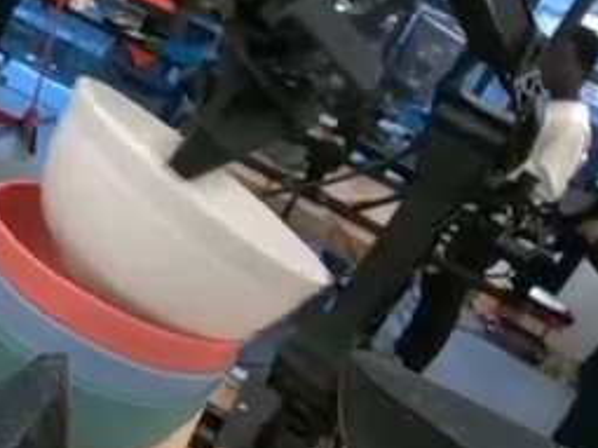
Q: farther from camera: the spot at pixel column 146, row 22 than the spot at pixel column 99, row 282?
A: Yes
Q: Which is the closer of the two, the spot at pixel column 153, row 92 or the spot at pixel column 432, row 233? Use a full sentence.
A: Out of the spot at pixel column 153, row 92 and the spot at pixel column 432, row 233, closest to the camera is the spot at pixel column 432, row 233.
Q: Relative to the camera, is the spot at pixel column 252, row 284 farther off than the spot at pixel column 322, row 214?
A: No
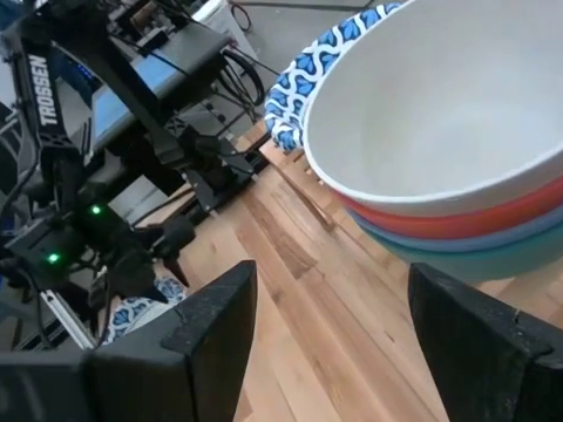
Q: farther from camera: the spot at pixel column 183, row 48 than the spot at pixel column 346, row 399?
A: Yes
Q: Which is the closer of the two, the spot at pixel column 251, row 317 or the spot at pixel column 138, row 260? Use a full sentence.
A: Out of the spot at pixel column 251, row 317 and the spot at pixel column 138, row 260, closest to the camera is the spot at pixel column 251, row 317.
